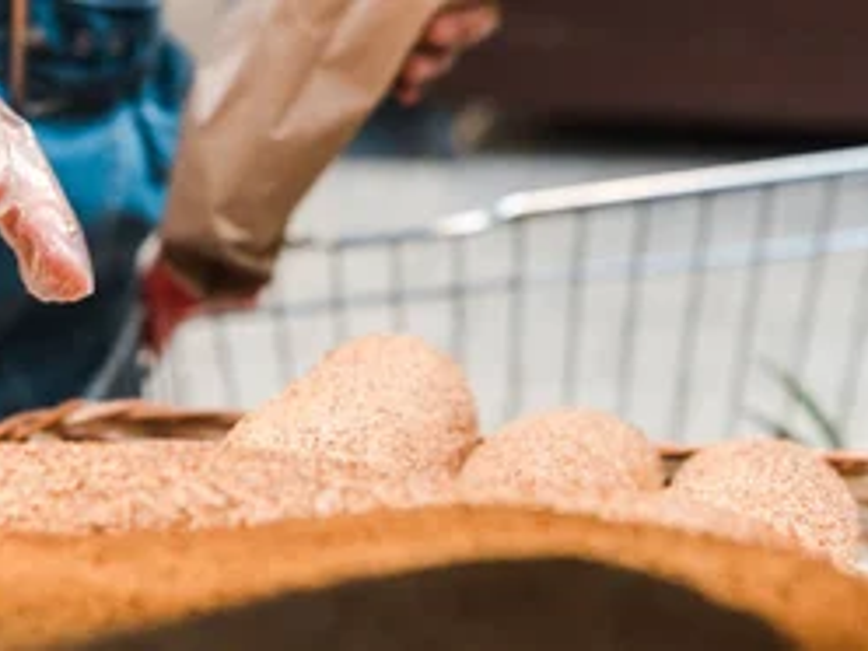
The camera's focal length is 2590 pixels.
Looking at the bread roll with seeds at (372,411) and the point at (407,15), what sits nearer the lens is the bread roll with seeds at (372,411).
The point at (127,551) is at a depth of 81.1 cm.
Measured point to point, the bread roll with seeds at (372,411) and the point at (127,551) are 22.3 cm apart.
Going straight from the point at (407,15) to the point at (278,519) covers 60.8 cm.
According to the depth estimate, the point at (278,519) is 80.7 cm from the camera.
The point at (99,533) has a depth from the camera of 82.1 cm.
